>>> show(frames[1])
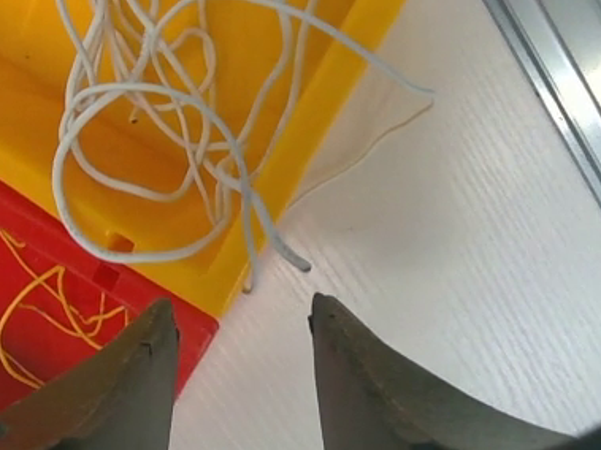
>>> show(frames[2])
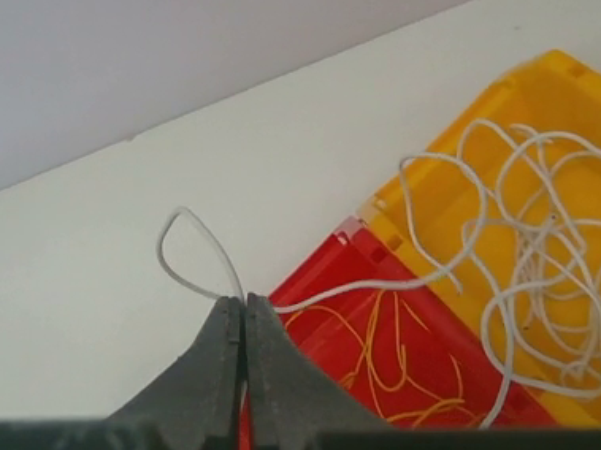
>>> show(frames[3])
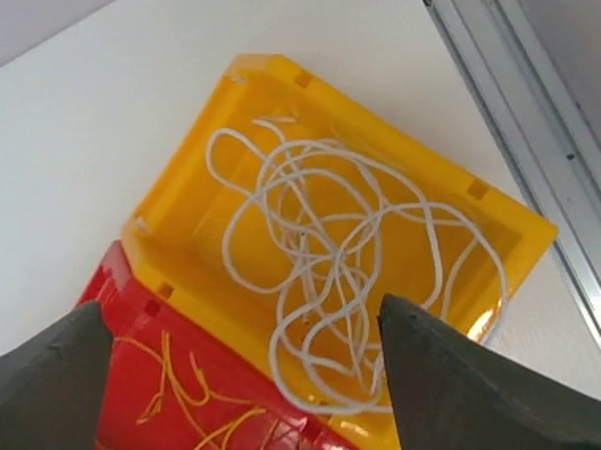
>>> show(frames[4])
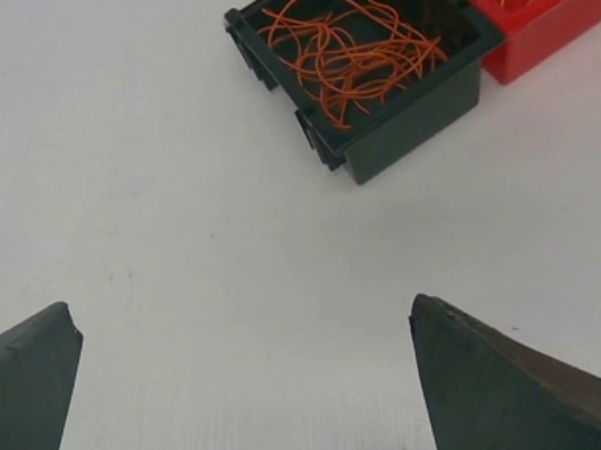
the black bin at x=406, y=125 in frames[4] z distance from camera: 40.1 cm
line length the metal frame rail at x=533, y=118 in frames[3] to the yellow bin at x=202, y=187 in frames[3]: 19.7 cm
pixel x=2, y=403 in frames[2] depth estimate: 47.8 cm
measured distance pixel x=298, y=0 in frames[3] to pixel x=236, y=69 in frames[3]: 7.3 cm
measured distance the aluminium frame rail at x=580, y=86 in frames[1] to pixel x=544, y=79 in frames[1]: 1.4 cm
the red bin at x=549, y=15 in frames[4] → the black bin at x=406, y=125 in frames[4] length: 10.5 cm
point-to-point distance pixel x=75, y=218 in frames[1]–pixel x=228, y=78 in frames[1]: 8.5 cm
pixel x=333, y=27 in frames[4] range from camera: 47.6 cm
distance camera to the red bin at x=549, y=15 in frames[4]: 38.5 cm
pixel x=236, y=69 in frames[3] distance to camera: 31.7 cm
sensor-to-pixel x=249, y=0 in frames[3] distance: 36.5 cm
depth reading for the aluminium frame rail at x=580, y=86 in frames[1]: 22.5 cm
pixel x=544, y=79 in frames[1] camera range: 22.3 cm
